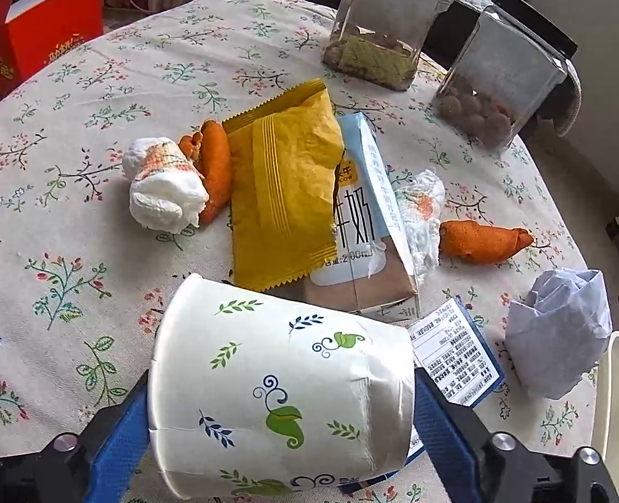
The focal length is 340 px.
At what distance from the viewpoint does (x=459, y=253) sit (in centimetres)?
20.1

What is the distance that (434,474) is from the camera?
13.9cm

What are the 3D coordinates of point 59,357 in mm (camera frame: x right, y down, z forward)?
(-119, 48, 123)

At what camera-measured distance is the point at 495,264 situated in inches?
8.82

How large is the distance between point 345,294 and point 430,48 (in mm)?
572

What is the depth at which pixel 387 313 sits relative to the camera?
5.56 inches

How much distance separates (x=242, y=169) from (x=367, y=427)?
0.15 metres

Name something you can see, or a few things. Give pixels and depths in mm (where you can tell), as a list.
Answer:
- floral tablecloth [70, 284]: 143 mm
- yellow wrapper [283, 191]: 159 mm
- tissue wad [163, 191]: 139 mm
- red box [15, 38]
- crumpled paper ball [556, 333]: 147 mm
- white paper cup [277, 393]: 88 mm

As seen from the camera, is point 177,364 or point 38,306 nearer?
point 177,364

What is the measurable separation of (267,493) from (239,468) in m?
0.02

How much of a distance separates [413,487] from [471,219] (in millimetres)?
192

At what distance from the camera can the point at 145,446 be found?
8.2 cm

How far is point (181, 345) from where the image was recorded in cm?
9.4

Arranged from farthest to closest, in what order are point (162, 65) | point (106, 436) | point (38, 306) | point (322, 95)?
point (162, 65) > point (322, 95) > point (38, 306) > point (106, 436)

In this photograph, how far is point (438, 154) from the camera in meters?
0.27

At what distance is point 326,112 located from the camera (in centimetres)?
18.3

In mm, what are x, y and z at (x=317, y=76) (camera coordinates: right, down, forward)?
(9, -164, 285)

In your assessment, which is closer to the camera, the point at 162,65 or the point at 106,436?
the point at 106,436
